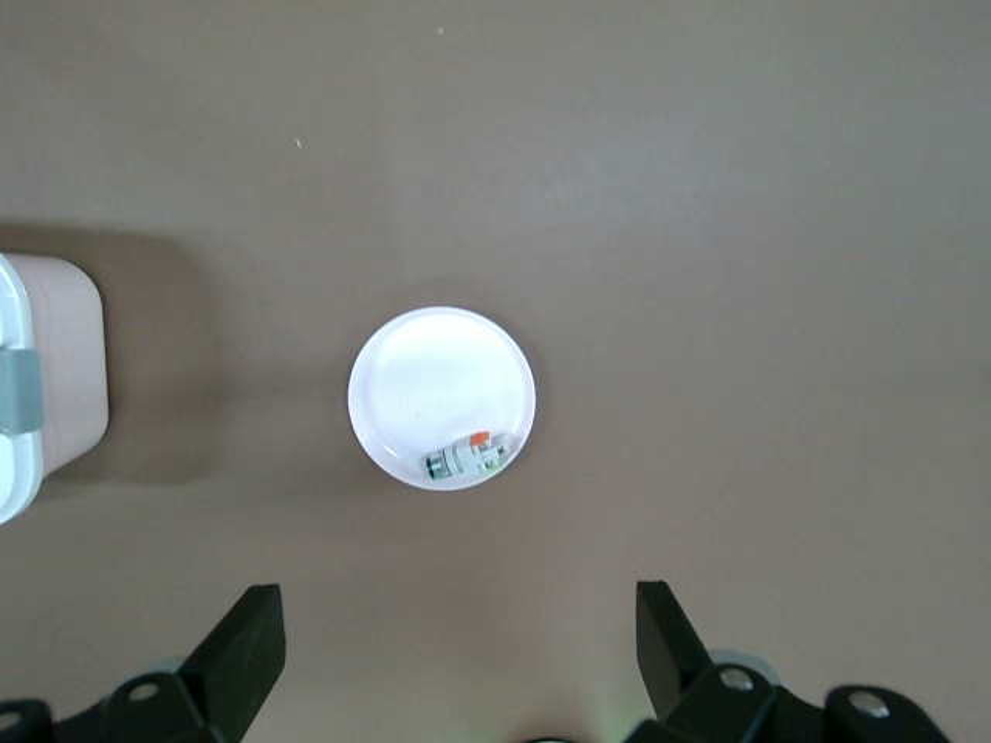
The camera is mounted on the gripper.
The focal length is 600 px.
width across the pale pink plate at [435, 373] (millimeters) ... 184
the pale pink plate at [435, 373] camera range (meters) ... 0.599
